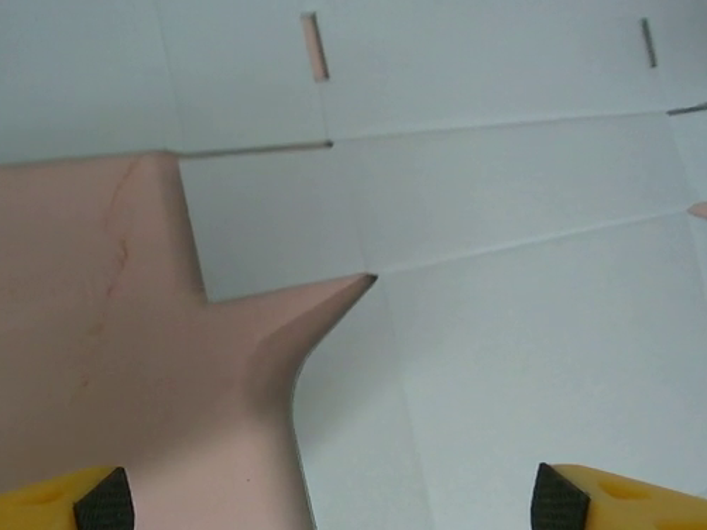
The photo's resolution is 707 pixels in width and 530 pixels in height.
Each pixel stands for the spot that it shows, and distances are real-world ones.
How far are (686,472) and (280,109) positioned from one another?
192 millimetres

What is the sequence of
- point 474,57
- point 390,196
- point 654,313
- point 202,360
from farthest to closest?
point 654,313 → point 474,57 → point 390,196 → point 202,360

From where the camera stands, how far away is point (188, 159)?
0.140 metres

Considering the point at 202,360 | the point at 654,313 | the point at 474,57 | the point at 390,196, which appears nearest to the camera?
the point at 202,360

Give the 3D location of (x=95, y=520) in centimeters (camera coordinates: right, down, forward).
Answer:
(-3.8, 3.8, 7.8)

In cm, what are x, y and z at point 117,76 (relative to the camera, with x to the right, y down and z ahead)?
(-5.8, -4.7, 13.6)

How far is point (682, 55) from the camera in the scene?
239mm

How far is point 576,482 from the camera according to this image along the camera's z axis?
0.267 feet

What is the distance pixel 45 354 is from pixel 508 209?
14.1 cm

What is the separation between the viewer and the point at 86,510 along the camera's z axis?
0.247ft

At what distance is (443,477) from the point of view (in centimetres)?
15.9

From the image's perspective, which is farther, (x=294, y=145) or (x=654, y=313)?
(x=654, y=313)

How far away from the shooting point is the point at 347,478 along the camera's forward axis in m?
0.146

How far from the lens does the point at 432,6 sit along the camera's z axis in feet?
0.602

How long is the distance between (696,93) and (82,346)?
25.1 centimetres

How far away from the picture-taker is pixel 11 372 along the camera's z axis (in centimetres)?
11.6

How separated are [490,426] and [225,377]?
83 millimetres

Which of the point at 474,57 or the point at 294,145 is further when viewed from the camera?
the point at 474,57

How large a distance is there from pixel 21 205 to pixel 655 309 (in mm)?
208

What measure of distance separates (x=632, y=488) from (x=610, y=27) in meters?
0.196

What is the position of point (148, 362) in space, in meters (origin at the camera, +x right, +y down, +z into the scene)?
(-0.049, 0.023, 0.129)

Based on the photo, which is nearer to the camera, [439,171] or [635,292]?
[439,171]

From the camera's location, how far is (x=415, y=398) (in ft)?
0.523
